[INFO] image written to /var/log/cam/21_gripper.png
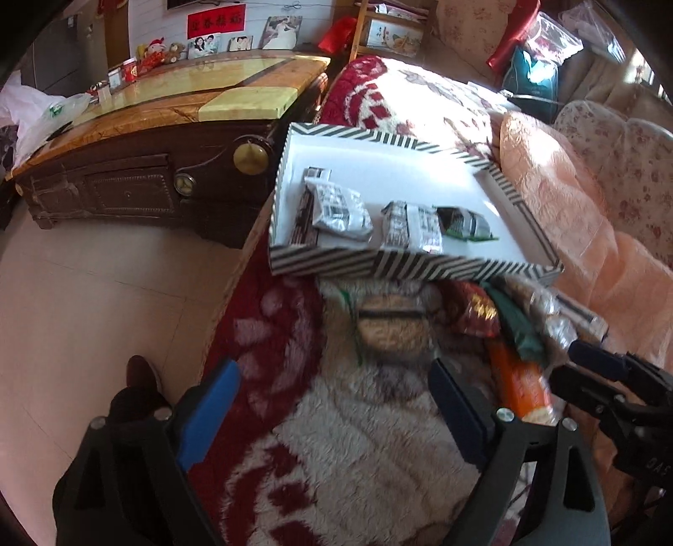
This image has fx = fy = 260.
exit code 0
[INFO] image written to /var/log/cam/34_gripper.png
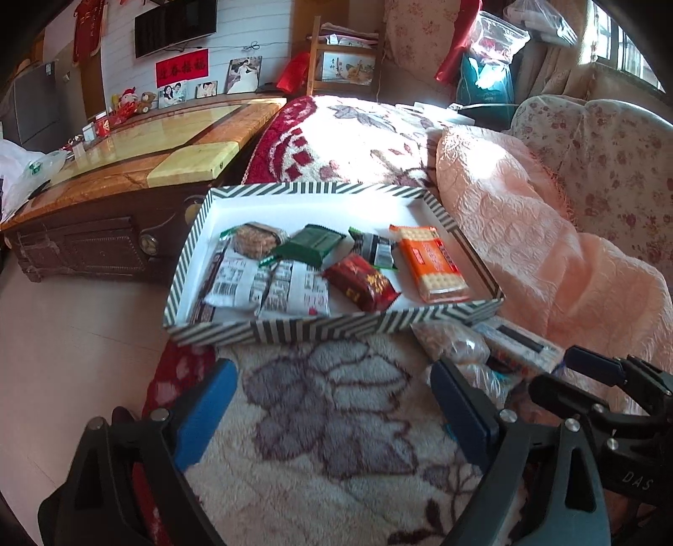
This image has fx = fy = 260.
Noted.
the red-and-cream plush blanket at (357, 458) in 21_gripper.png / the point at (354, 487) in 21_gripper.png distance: 2.1 centimetres
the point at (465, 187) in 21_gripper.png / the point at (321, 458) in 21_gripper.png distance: 37.3 centimetres
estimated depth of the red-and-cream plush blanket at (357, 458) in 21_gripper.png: 14.0 centimetres
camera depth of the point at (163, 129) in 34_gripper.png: 64.2 centimetres
